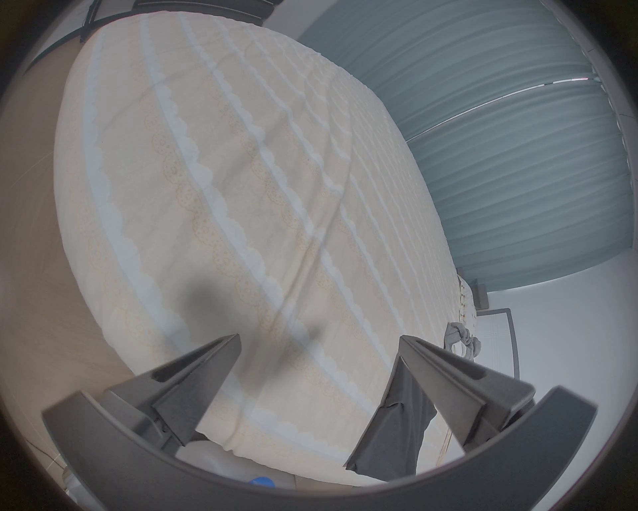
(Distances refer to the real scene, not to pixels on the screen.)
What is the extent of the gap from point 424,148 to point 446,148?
0.191 meters

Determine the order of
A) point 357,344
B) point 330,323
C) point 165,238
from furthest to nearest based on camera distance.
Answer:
point 357,344 → point 330,323 → point 165,238

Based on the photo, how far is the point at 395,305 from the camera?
28.7 cm

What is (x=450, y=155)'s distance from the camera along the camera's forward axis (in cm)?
107.0

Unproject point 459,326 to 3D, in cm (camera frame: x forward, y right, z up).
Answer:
(57.7, 60.4, -30.2)

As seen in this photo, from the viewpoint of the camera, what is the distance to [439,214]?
1.359 m

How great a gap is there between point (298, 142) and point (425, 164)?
1.527 metres

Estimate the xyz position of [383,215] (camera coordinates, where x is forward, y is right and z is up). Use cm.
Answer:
(33.2, 13.2, 8.2)

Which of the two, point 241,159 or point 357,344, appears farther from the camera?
point 357,344

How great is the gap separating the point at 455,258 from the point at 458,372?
1.939 m

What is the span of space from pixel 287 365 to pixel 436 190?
1.703m

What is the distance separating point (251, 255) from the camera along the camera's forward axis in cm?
13.5

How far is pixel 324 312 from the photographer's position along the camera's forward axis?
0.174 meters

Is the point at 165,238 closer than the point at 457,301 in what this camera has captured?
Yes

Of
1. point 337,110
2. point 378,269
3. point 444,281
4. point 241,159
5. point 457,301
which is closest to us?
point 241,159

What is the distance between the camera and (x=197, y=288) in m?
0.103

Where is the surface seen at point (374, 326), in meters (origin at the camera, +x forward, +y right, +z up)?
(0.231, 0.081, -0.101)

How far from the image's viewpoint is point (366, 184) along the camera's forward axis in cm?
30.9

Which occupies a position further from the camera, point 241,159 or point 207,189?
point 241,159

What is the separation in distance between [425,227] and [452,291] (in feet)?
1.878

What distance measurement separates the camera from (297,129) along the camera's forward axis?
8.17 inches

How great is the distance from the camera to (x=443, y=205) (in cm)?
130.4

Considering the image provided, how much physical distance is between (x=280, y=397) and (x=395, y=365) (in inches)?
8.51
